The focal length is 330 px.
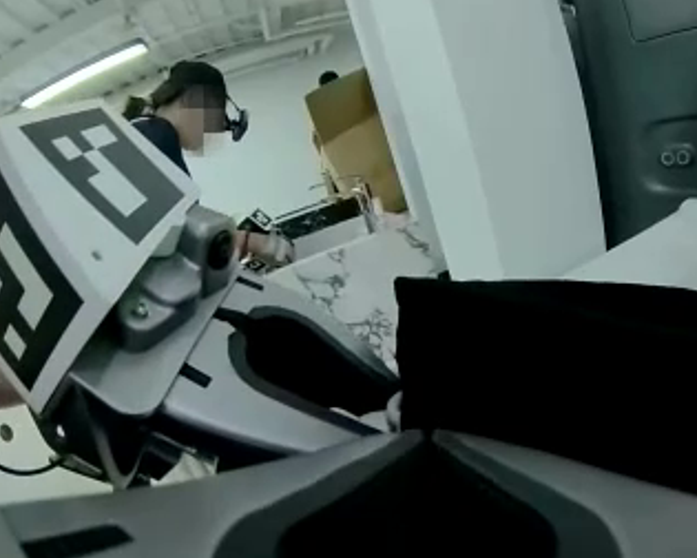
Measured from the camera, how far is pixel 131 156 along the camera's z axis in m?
0.12

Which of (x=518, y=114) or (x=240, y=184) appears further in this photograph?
(x=240, y=184)

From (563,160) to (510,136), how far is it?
0.359ft

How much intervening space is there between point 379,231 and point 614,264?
54.2 cm

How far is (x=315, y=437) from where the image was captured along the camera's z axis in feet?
0.39

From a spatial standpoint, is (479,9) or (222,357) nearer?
(222,357)

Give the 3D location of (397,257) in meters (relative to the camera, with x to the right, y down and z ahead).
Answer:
(0.109, -0.048, 0.758)

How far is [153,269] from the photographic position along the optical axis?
0.12 meters

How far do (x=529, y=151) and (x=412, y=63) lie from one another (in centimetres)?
23.8

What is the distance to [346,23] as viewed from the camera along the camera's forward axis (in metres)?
2.98

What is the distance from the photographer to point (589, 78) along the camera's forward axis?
442mm

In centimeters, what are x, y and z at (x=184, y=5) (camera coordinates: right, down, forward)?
(-152.4, -228.0, 236.4)

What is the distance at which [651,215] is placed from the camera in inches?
16.43

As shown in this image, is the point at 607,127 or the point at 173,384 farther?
the point at 607,127

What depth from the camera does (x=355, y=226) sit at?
1.12m

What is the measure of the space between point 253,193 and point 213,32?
5.592 ft

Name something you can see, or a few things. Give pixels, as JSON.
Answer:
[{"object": "black cloth", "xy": [664, 366]}]

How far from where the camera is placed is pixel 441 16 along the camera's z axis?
14.38 inches
